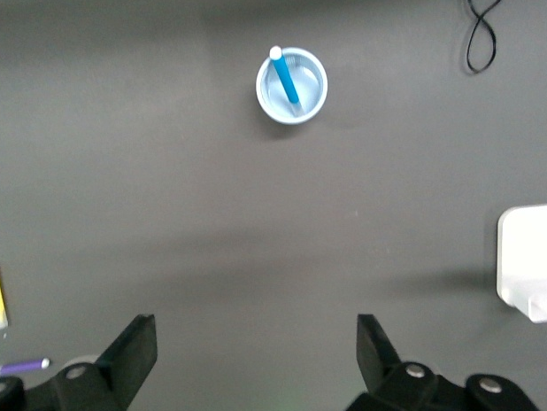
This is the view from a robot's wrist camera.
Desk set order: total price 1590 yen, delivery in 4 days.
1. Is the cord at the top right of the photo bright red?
No, the cord at the top right is black.
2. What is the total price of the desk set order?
1590 yen
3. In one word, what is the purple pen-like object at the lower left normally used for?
Writing
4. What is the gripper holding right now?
The gripper isn't holding anything; its jaws are open and empty.
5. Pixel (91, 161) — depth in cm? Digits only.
57.2
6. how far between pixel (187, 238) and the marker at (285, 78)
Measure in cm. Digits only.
31.5
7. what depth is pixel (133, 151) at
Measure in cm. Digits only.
56.4
